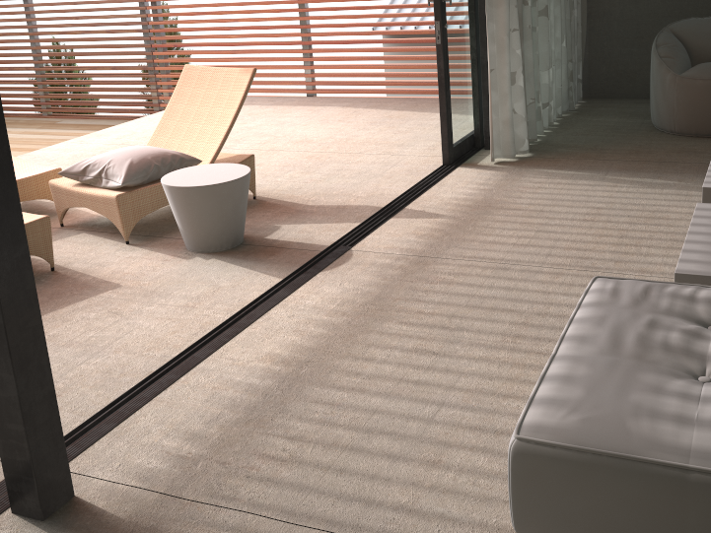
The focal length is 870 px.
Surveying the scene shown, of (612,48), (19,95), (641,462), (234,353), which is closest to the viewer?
(641,462)

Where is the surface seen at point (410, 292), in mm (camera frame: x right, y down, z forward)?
(247, 112, 3913)

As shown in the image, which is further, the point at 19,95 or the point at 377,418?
the point at 19,95

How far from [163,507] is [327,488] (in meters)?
0.47

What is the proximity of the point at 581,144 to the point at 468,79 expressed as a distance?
3.10 ft

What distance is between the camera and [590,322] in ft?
8.31

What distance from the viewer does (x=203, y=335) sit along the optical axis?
3.73 m

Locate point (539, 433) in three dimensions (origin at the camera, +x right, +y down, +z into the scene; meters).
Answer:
(0.43, 0.39, 2.08)

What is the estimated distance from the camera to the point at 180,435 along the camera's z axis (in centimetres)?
296

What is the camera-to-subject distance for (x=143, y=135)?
7868 mm

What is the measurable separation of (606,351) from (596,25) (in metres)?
5.87

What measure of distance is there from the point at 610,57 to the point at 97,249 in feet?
16.1

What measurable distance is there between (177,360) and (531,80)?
12.1 feet

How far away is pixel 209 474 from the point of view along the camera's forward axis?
274 centimetres

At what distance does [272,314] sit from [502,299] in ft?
3.24

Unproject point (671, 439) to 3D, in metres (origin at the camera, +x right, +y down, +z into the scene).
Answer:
(0.72, 0.39, 1.99)

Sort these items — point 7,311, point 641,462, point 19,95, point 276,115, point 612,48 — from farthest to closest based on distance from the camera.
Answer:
point 19,95 > point 276,115 > point 612,48 > point 7,311 > point 641,462

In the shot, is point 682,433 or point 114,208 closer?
point 682,433

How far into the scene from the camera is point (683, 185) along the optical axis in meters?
5.05

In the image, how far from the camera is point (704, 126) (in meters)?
6.04

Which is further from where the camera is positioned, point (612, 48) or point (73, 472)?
point (612, 48)

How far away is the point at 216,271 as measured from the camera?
4.43m

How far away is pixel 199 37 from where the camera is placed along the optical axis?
951cm
